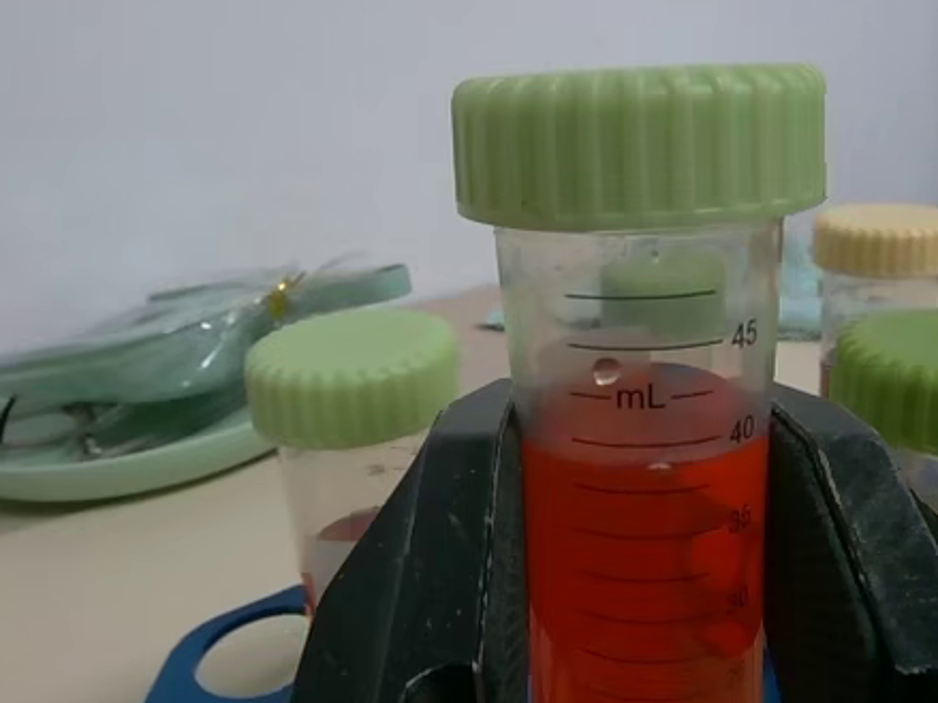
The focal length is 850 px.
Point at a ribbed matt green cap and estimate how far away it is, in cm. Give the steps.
Location: (349, 377)
Edges: (246, 379), (458, 379)
Apparent size = 458 - 246 = 212 px
True size: about 3.5 cm
Depth = focal length * true size / apparent size = 850 * 3.5 / 212 = 14.0 cm
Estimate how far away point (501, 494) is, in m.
0.074
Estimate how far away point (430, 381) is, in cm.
14.1
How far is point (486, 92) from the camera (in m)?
0.071
